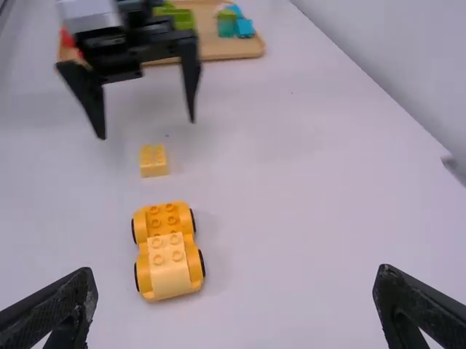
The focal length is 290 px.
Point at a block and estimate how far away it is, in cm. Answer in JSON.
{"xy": [153, 156], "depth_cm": 34.5}
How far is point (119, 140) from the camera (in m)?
0.38
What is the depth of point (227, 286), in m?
0.27
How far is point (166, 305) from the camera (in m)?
0.26
